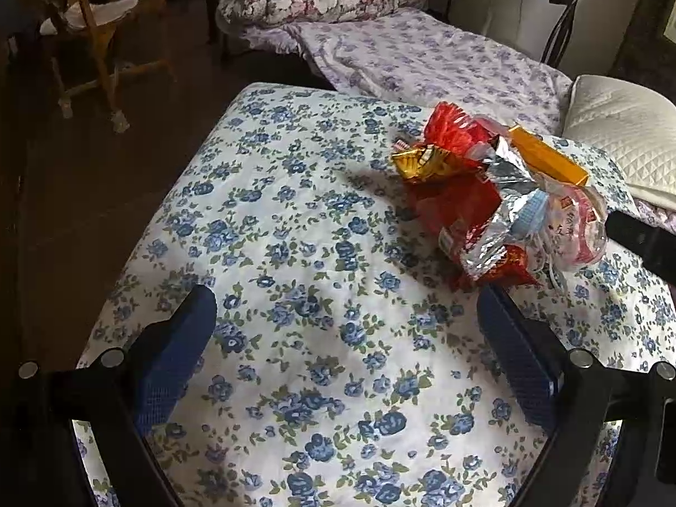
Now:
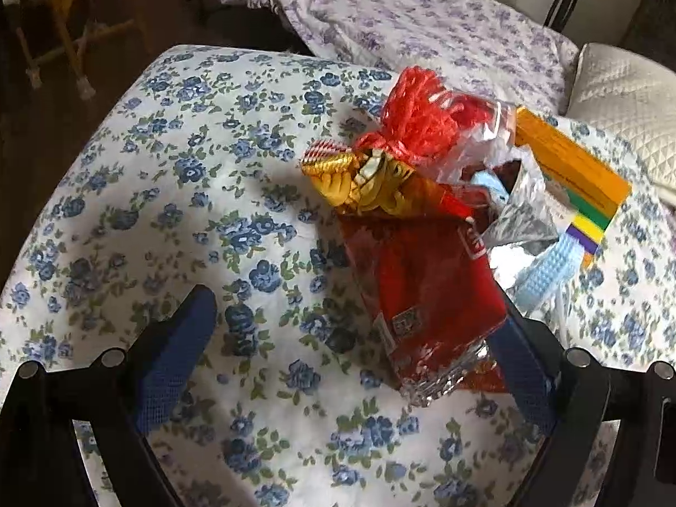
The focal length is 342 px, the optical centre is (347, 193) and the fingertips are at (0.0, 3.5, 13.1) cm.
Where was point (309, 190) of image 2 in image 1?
[378, 178]
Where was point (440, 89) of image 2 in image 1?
[462, 114]
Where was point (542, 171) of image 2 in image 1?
[528, 168]
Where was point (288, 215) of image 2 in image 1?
[367, 192]
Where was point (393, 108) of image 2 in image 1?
[433, 127]
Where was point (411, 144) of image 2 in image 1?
[442, 148]
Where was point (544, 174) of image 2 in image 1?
[529, 169]
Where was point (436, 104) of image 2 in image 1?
[459, 125]
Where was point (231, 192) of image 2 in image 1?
[327, 179]
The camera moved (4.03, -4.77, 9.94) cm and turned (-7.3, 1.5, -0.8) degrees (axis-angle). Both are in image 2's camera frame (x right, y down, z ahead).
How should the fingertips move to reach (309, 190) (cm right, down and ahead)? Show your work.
Same point in image 1: (378, 178)
Lens distortion: small
With the camera's turn undone = (378, 178) rotated by (7.3, -1.5, 0.8) degrees = (370, 134)
Shift in x = 370 - 309 = 61 px
Pixels from centre = 370 - 347 = 23 px
Depth = (focal length * move right - pixels from centre * move ahead) / shift = (342 * 4.03 - 23 * 9.94) / 61 = (1378.26 - 228.62) / 61 = 1149.64 / 61 = 18.8 cm
Right of the camera = (x - centre x) * depth / focal length = (309 - 347) * 18.8 / 342 = -2.1 cm
Down from the camera = (y - centre y) * depth / focal length = (190 - 193) * 18.8 / 342 = -0.2 cm
Offset = (right, down, depth) - fingertips = (-2.1, -0.2, 18.8) - (0.0, 3.5, 13.1) = (-2.1, -3.7, 5.7) cm
Between the fingers? no
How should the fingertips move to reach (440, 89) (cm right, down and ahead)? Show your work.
Same point in image 1: (462, 114)
Lens distortion: too large to triangulate
Depth: about 17.6 cm
Right of the camera: about 5.1 cm
Down from the camera: about -5.7 cm
Offset = (right, down, depth) - fingertips = (5.1, -5.7, 17.6) - (0.0, 3.5, 13.1) = (5.1, -9.2, 4.5) cm
Between the fingers? no
